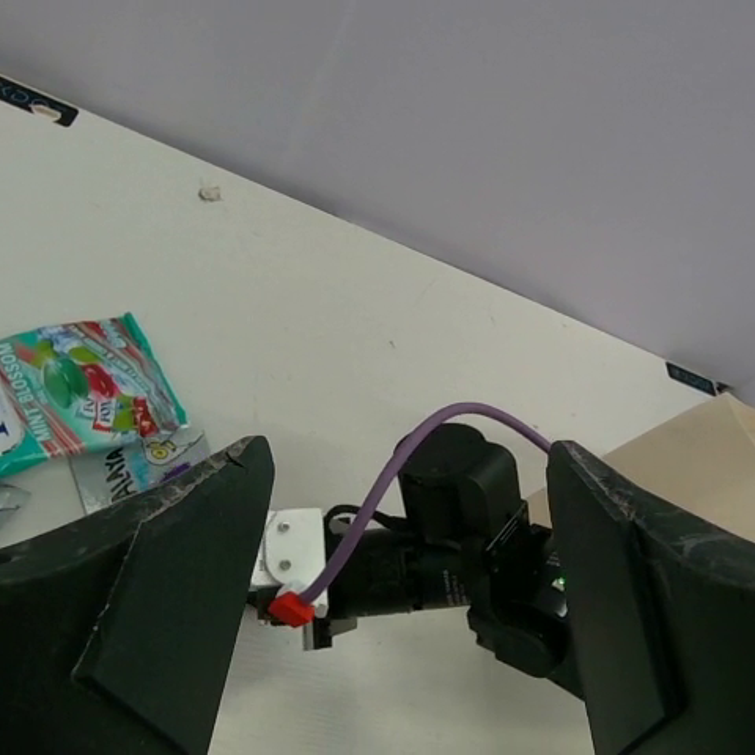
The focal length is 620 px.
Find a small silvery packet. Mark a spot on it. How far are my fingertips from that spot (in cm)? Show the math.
Where the fingertips would meet: at (406, 453), depth ≈ 14.9 cm
Small silvery packet: at (114, 475), depth ≈ 49.5 cm
Ahead = object depth − fingertip depth = 49.5 − 14.9 = 34.6 cm
Right of the fingertips ≈ -24.8 cm
Down from the fingertips ≈ 5.8 cm
Total distance = √(ahead² + right² + down²) = √(34.6² + (-24.8)² + 5.8²) = 43.0 cm
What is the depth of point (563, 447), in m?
0.134
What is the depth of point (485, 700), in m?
0.551
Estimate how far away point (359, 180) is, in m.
0.754
